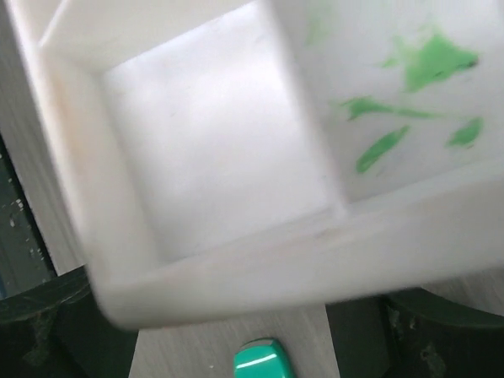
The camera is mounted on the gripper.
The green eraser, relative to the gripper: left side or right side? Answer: Hmm, right.
